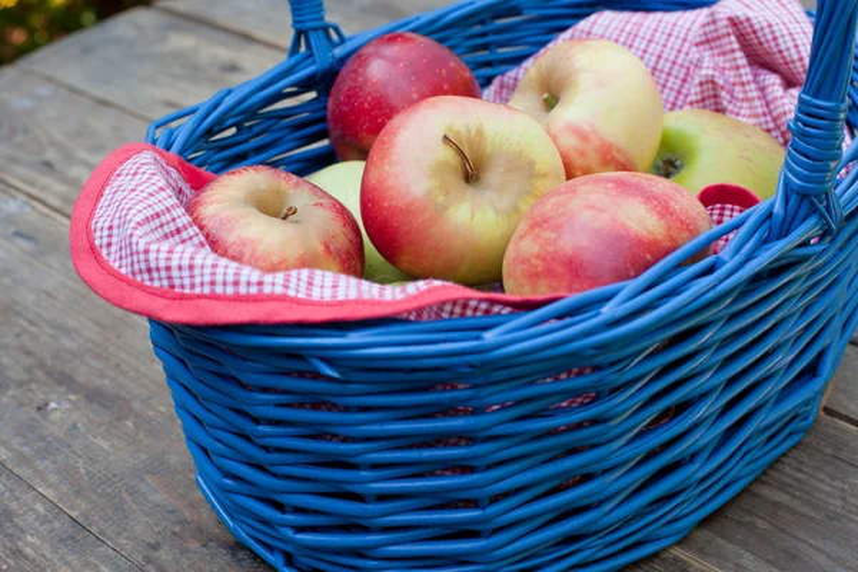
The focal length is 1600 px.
What's the distance from my viewpoint to the apple seen at (455, 186)? Roughly is fine. Answer in a sentence.
Answer:
It's about 25 in away.
hey which is further back, the apple in basket seen at (599, 233) or the green apple seen at (718, 153)
Answer in a sentence.
Answer:
The green apple is the more distant one.
The surface at (718, 291) or the surface at (575, 148), which one's closer? Tell me briefly.
Answer:
The surface at (718, 291), it seems.
I want to know how far the surface at (220, 328) is from the camera. Roughly is fine. Tell me briefly.
Answer:
22 in.
What distance is the surface at (291, 238) from the camera at? Roughly is fine. Tell me briefly.
Answer:
24 in.
How far is the apple in basket seen at (599, 233) away from the green apple seen at (718, 153)? Roughly is fine. Answer in a sentence.
Answer:
They're about 6 in apart.
Roughly how far is the apple seen at (455, 186) from the surface at (220, 328) in the actual scene? Roughly is fine. Tell me briefly.
Answer:
Close to 5 in.
